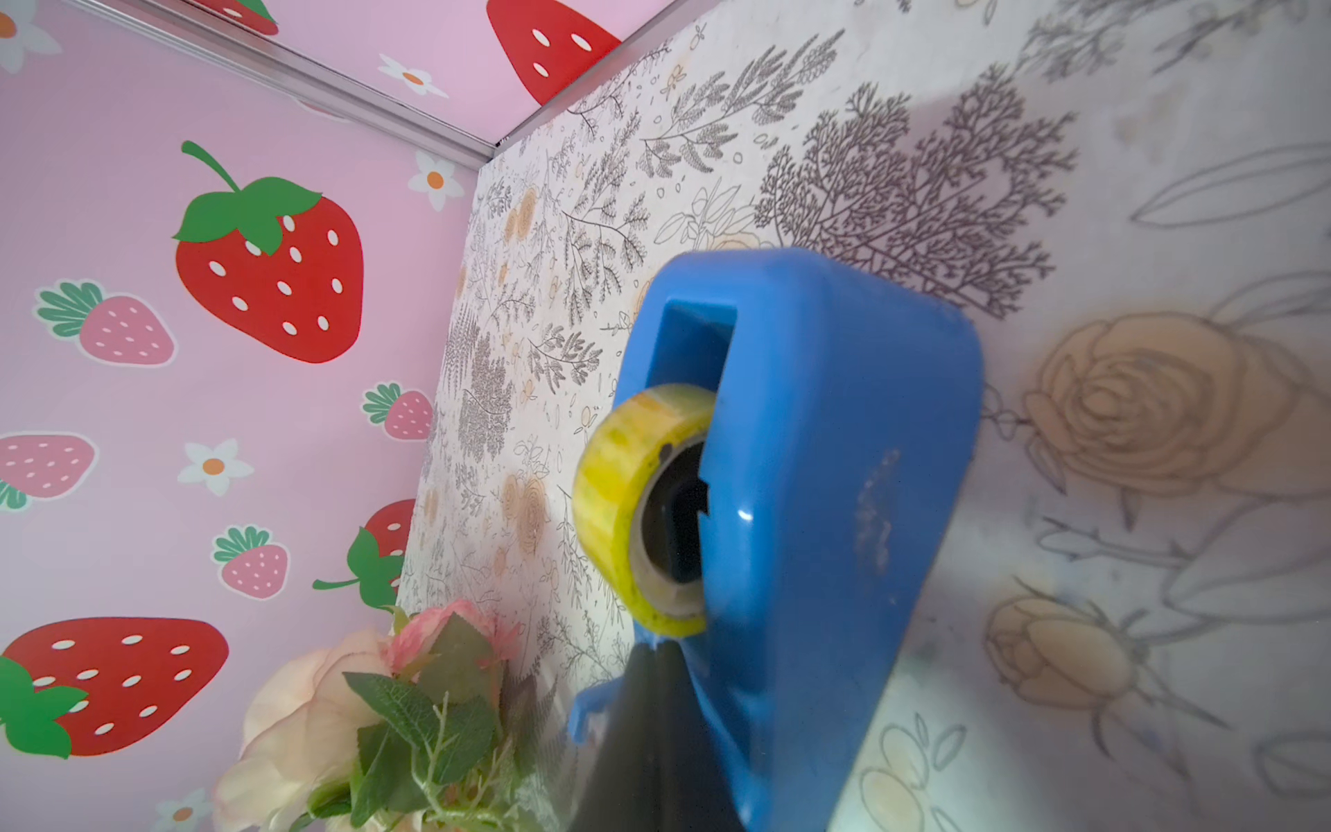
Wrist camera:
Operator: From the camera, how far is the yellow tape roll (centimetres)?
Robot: Somewhere near 8 cm.
